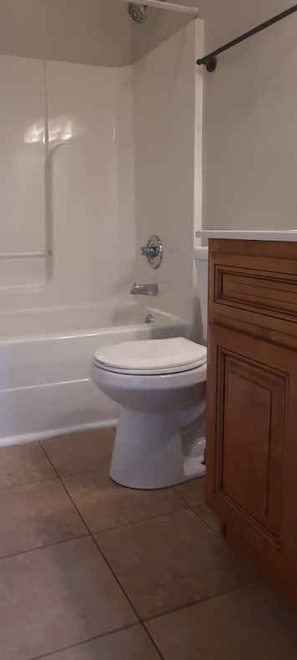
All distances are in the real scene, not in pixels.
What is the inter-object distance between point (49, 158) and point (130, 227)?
0.60 metres

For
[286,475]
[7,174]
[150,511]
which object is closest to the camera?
[286,475]

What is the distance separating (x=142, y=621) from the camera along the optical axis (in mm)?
1167

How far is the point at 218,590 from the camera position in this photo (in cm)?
127

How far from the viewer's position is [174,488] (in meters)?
1.72

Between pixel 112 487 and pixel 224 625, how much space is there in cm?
63

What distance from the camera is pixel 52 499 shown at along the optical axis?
1631 millimetres

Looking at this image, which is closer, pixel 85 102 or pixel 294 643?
pixel 294 643

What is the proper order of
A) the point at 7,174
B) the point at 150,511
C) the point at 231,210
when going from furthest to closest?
the point at 7,174 → the point at 231,210 → the point at 150,511

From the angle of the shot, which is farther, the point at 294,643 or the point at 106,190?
the point at 106,190

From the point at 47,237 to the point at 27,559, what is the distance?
1709mm

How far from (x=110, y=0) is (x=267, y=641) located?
9.40 feet

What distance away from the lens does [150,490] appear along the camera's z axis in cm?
170

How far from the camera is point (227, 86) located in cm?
183

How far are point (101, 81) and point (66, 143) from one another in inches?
16.3

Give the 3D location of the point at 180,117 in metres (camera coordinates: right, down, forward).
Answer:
(0.15, -0.98, 2.11)

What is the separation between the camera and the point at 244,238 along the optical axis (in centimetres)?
112

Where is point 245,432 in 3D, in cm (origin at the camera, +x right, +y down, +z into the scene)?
(23, 23, 120)

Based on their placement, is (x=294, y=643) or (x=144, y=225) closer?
(x=294, y=643)

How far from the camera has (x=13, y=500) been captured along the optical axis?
5.30 ft

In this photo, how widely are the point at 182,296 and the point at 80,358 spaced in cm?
54

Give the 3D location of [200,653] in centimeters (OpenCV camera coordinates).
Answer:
(10, 67, 110)

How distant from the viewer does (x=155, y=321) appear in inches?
92.6
